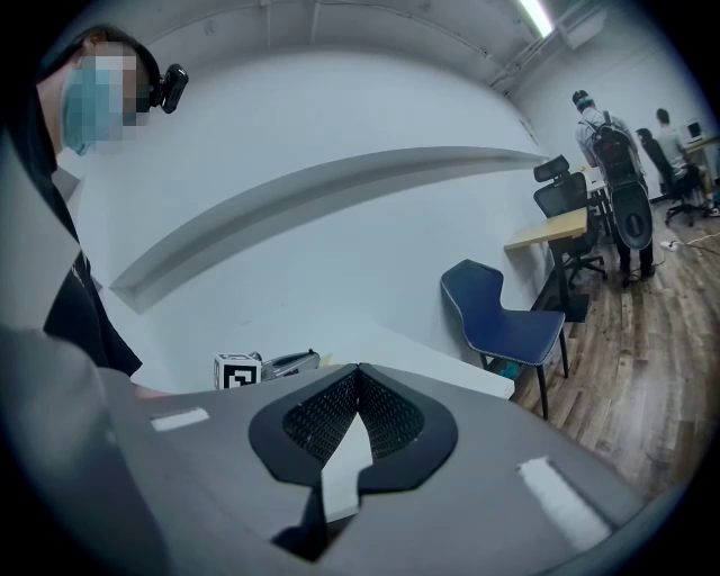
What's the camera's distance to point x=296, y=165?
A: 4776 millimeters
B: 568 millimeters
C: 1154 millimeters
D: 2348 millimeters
B

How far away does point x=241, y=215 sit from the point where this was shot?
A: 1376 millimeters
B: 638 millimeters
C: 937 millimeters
B

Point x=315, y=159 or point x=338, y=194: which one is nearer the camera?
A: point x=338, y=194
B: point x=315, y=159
B

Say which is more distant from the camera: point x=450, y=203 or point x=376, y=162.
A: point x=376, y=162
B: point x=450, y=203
B

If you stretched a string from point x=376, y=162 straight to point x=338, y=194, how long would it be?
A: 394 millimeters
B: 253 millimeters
B

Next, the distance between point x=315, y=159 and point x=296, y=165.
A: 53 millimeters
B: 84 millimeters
B

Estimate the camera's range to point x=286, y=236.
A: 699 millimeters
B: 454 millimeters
A

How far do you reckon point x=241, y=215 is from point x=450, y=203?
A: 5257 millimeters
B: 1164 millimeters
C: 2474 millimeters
B

